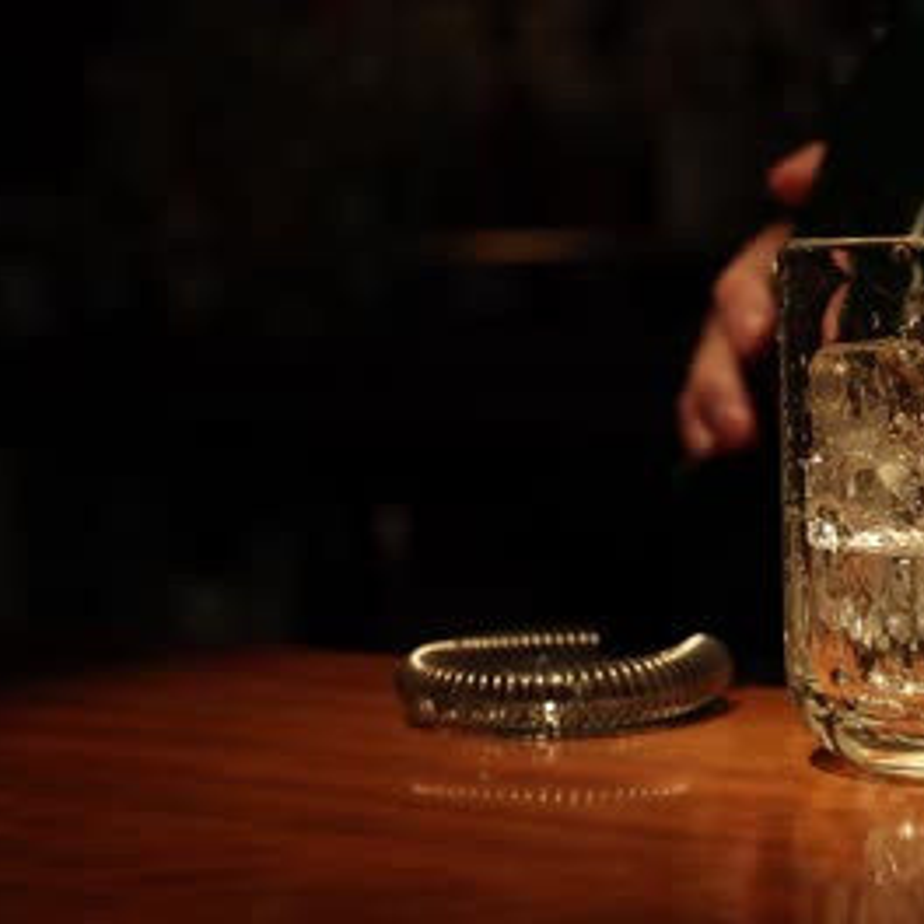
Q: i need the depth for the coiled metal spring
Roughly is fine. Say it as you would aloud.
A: Thirty-nine inches.
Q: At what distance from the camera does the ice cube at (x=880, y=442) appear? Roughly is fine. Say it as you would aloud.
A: Thirty-five inches.
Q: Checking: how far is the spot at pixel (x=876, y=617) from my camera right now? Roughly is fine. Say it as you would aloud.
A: Thirty-five inches.
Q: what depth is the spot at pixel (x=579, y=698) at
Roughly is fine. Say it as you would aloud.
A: Thirty-nine inches.
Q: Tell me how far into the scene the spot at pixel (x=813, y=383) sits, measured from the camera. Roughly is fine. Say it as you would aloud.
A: Thirty-six inches.
